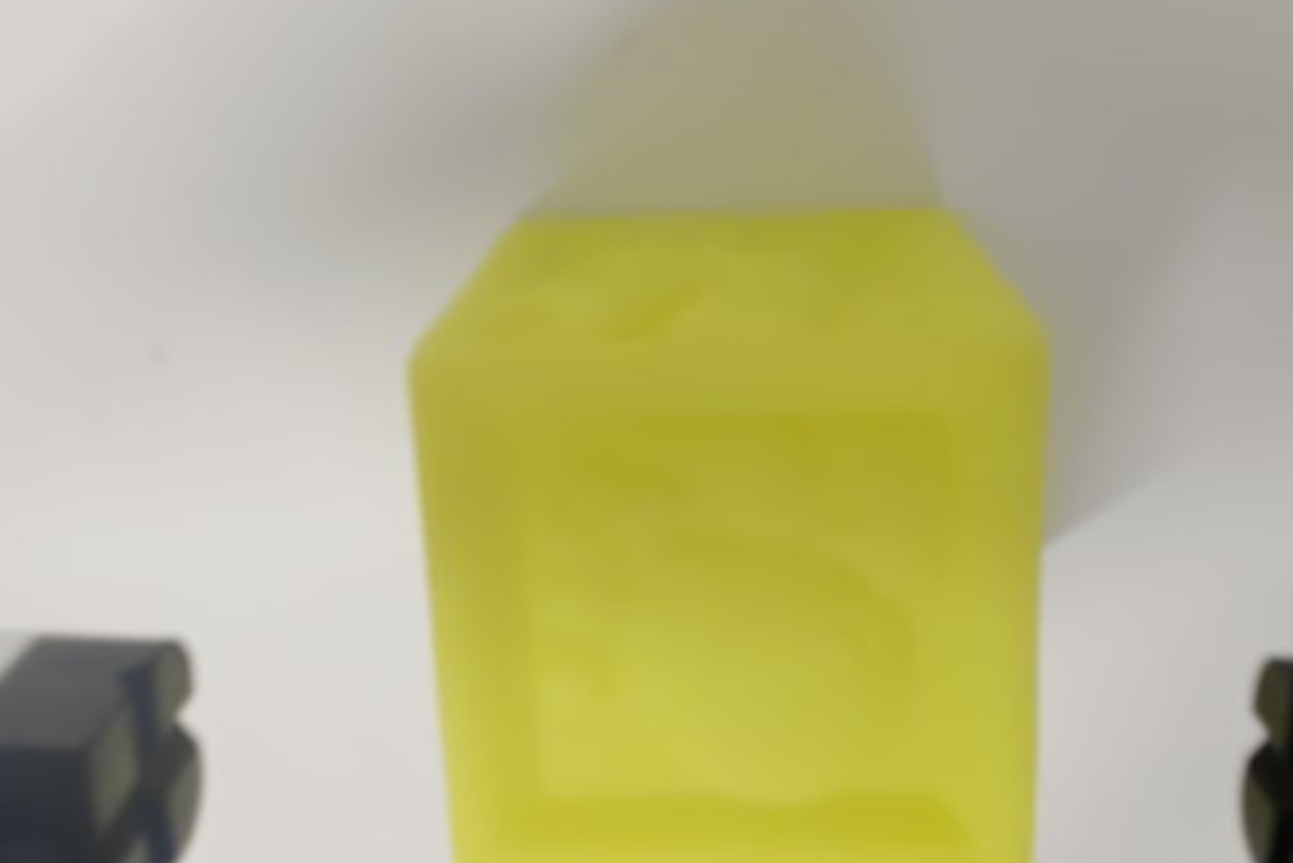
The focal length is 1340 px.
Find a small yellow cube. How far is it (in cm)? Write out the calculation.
Pixel: (734, 450)
Edges: (427, 551), (1035, 545)
Span in the image = √((1035 − 427)² + (551 − 545)²) = 608 px
Physical span ≈ 5.2 cm
Distance from the camera = focal length × physical span ÷ span in the image = 1340 × 5.2 ÷ 608 = 11.5 cm
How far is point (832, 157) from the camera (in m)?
0.161
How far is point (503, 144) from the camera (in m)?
0.161
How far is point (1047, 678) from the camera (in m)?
0.180
